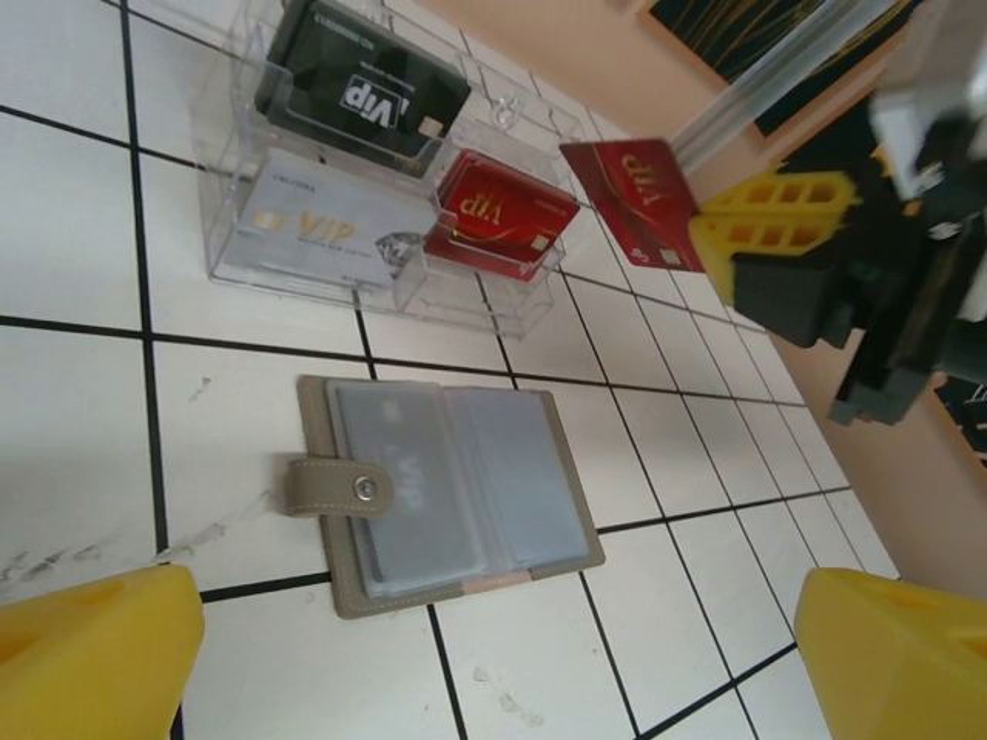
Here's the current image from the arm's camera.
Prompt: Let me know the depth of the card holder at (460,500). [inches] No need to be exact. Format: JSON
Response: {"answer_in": 11}

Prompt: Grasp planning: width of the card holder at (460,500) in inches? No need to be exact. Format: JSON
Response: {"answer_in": 4}

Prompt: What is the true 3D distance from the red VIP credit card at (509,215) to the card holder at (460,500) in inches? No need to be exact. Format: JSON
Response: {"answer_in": 6}

